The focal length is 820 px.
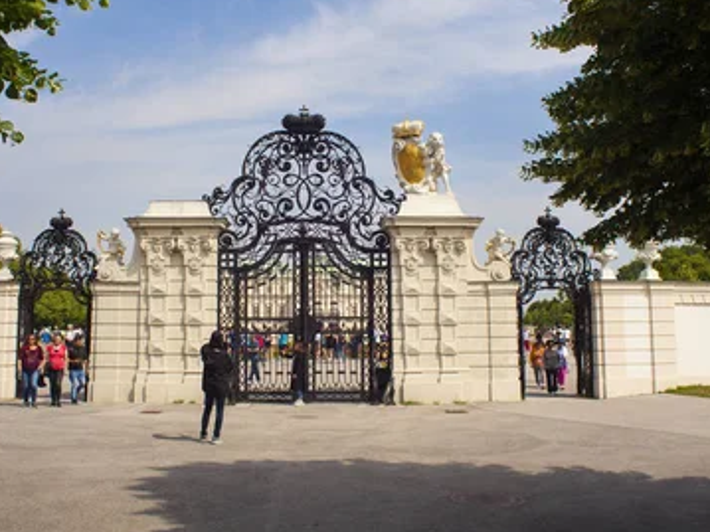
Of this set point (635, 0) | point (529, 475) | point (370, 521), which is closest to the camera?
point (635, 0)

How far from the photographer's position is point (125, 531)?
7320 millimetres

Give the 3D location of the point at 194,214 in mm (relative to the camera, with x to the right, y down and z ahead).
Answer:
(-3609, -1160, 18413)

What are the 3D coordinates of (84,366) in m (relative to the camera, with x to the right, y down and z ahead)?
(-6.51, 2.42, 19.74)

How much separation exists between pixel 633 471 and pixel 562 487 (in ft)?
4.83

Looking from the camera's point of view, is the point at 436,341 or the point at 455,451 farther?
the point at 436,341

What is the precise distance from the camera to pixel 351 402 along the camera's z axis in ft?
60.8

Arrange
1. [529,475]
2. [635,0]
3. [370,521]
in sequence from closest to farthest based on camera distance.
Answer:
[635,0], [370,521], [529,475]

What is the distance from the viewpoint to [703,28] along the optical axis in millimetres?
5041

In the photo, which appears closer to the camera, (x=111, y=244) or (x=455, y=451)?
(x=455, y=451)

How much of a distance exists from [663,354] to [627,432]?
7028mm

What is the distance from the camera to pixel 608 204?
263 inches

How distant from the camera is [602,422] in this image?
1490 centimetres

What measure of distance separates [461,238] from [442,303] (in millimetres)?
1551

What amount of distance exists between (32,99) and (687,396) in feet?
53.2

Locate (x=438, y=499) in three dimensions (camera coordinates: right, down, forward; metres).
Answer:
(0.85, 2.40, 8.67)

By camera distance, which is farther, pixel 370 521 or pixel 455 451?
pixel 455 451

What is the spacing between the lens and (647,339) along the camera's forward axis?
65.2 feet

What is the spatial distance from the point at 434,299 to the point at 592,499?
1013 centimetres

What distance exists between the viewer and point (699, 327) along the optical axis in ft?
67.3

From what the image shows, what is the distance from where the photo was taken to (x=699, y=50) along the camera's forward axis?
18.0 feet

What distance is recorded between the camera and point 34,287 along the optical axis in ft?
63.2

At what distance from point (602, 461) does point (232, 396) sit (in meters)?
9.29
